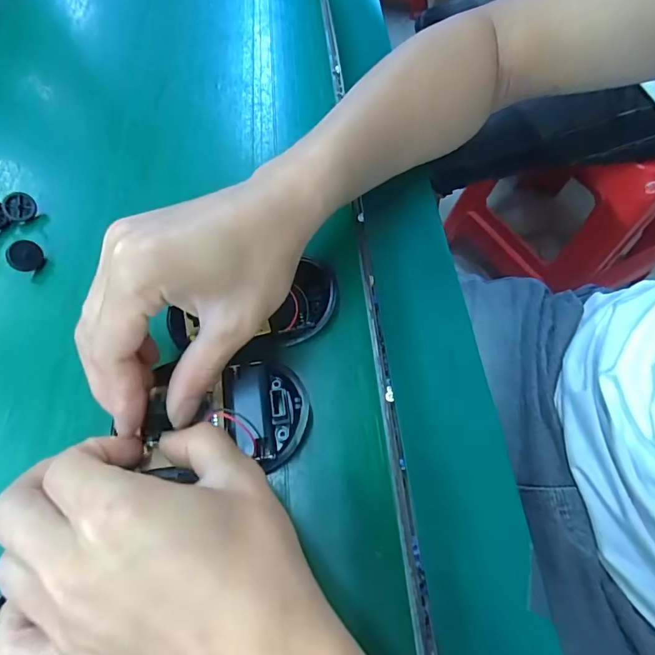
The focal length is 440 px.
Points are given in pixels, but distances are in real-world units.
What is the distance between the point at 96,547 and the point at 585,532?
355mm

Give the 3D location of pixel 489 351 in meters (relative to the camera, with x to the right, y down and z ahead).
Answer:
(0.164, 0.022, 0.465)

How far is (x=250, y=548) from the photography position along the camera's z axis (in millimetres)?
156

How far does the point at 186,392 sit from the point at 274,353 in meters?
0.06

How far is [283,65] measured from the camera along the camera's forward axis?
0.36m

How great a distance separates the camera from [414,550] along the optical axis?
8.67 inches

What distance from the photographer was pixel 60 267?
284mm

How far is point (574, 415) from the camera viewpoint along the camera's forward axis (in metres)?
0.37

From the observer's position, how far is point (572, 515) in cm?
36.5

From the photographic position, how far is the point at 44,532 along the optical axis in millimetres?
157

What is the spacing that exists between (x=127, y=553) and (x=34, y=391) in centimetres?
15.2

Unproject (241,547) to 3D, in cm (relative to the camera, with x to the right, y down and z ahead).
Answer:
(-3.0, 7.3, 15.5)

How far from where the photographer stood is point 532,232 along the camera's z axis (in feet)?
4.35

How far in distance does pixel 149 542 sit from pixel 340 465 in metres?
0.10

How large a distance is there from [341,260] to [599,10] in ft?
0.68

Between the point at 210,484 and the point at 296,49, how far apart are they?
0.37 meters

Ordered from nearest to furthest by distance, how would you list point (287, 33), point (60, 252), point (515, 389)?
point (60, 252) < point (287, 33) < point (515, 389)

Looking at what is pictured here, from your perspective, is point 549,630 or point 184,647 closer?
point 184,647

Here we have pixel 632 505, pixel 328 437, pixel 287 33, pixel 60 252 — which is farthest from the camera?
pixel 287 33

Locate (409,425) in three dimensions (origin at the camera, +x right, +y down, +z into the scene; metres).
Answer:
(0.047, 0.056, 0.270)

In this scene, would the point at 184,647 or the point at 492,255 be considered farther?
the point at 492,255

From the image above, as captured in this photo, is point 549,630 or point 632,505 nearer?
point 549,630

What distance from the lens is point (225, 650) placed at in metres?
0.14
